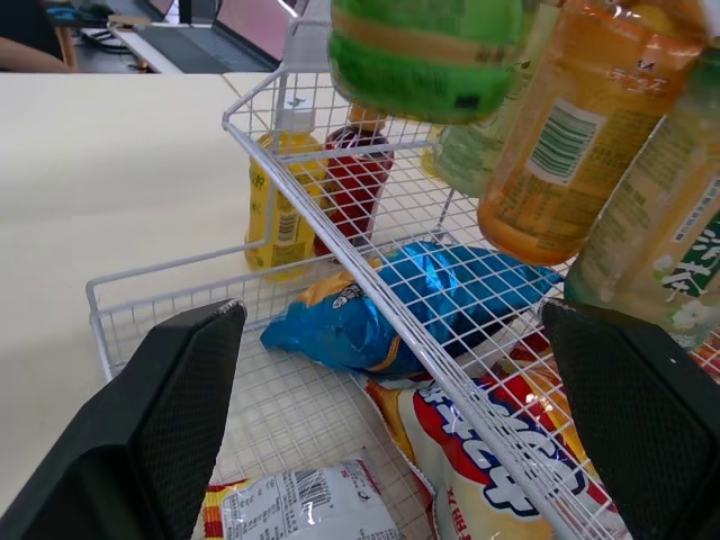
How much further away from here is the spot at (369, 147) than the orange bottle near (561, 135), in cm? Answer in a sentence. My estimate is 12.4 centimetres.
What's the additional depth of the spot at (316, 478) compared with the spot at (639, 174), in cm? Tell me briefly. 5.7 centimetres, approximately.
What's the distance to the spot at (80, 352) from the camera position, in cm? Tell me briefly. 29.5 centimetres from the camera.
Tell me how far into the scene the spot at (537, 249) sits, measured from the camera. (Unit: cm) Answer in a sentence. The depth is 22.8 centimetres.
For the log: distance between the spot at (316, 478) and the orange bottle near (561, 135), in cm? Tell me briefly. Around 21.0 centimetres.
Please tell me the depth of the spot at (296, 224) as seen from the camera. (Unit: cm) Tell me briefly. Estimated at 35.3 centimetres.
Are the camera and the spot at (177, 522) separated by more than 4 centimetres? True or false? True.
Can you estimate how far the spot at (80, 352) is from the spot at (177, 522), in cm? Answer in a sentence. The distance is about 28.1 centimetres.
